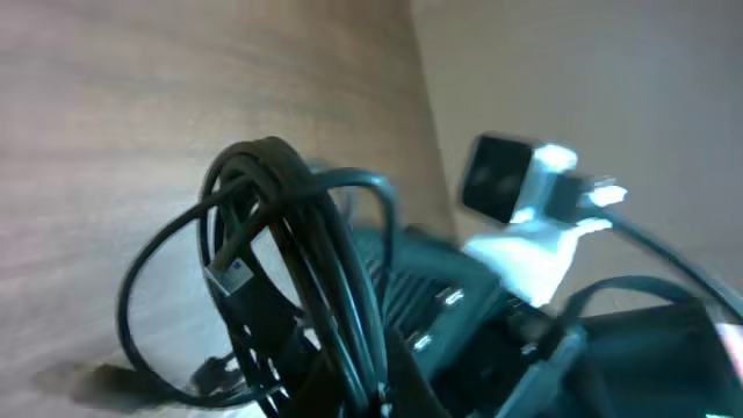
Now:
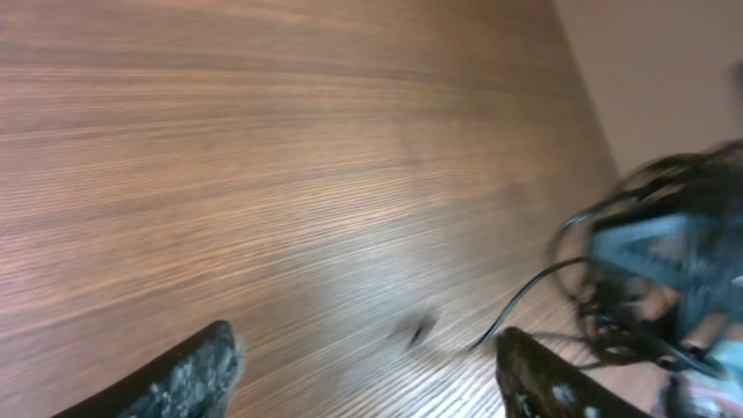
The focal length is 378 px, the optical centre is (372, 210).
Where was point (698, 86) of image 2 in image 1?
[506, 122]
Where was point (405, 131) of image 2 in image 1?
[256, 119]
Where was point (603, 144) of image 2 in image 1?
[436, 157]
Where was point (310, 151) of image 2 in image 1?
[142, 125]
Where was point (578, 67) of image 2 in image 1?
[426, 86]
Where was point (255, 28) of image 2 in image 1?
out of view
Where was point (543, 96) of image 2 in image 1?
[393, 107]
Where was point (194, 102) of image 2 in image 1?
out of view
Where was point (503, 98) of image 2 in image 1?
[357, 102]
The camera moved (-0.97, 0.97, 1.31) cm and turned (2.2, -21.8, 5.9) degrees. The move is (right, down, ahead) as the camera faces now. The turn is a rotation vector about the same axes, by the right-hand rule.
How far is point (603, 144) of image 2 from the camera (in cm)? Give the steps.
In image 1: (436, 157)
Lens distortion: small
Without the rotation = (436, 157) rotated by (-2.2, 21.8, -5.9) degrees = (595, 150)
Shift in x = 595 - 603 = -8 px, too small to triangulate
Depth ~ 75.0 cm
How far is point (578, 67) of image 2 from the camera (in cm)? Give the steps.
In image 1: (426, 86)
Lens distortion: small
Without the rotation = (426, 86) rotated by (-2.2, 21.8, -5.9) degrees = (572, 73)
Shift in x = 572 - 578 = -6 px, too small to triangulate
Depth ~ 77.7 cm
